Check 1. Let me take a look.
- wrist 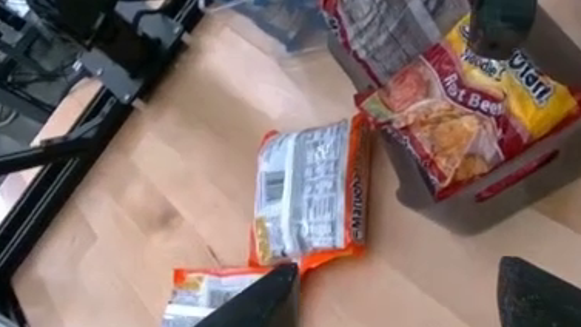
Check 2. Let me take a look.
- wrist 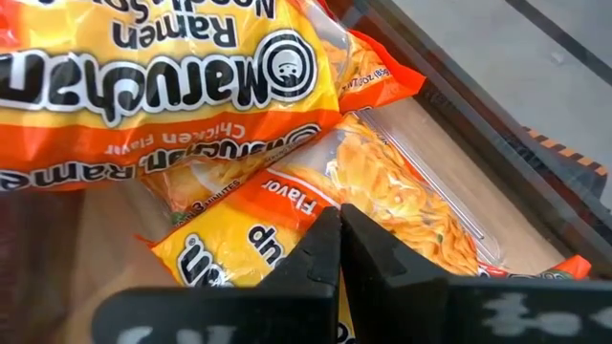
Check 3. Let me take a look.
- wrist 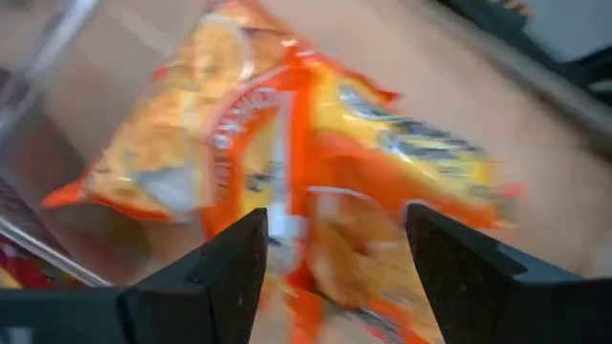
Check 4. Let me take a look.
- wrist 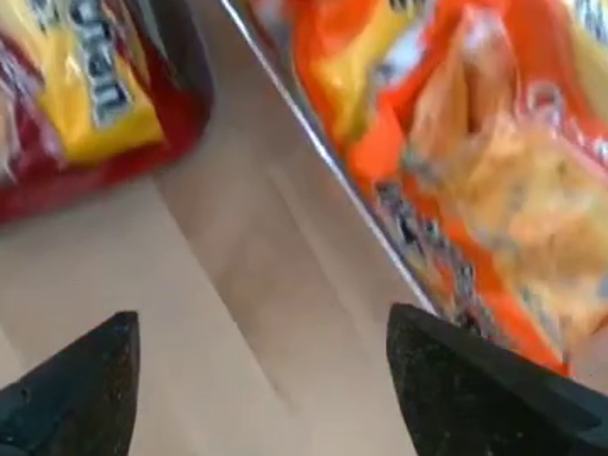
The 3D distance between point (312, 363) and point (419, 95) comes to 135 millimetres.
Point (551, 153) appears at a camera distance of 188 millimetres.
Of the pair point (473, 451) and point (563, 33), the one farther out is point (563, 33).
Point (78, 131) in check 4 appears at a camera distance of 168 millimetres.
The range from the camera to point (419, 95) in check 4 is 188 millimetres.
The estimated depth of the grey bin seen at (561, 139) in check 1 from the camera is 279 millimetres.
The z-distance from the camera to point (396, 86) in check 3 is 239 millimetres.
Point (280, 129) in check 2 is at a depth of 115 millimetres.
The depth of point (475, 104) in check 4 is 187 millimetres.
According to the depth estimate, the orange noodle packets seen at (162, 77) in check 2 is 92 millimetres from the camera.
